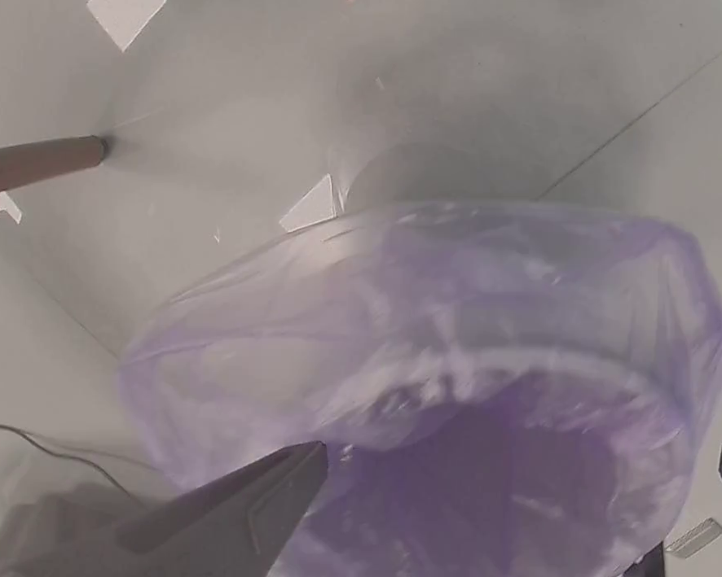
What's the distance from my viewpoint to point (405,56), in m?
about 0.307 m
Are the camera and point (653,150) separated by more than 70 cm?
no
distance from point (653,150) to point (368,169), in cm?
about 26.5 cm
